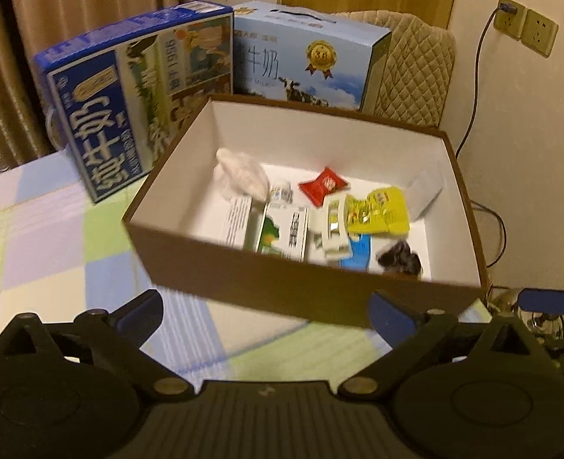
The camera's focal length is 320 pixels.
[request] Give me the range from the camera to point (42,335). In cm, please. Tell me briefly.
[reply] From the lens, point (42,335) is about 6.6 centimeters away.
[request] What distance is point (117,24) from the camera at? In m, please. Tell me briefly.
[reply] Point (117,24) sits 0.281 meters from the camera.
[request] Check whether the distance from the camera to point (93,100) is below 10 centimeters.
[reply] no
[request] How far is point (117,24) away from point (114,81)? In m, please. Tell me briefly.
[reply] Measured in 3D, the distance from point (117,24) to point (114,81) is 0.082 meters.
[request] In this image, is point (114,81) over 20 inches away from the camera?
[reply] no
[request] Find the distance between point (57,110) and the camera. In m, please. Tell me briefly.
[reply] Relative to the camera, point (57,110) sits at a depth of 0.250 meters.
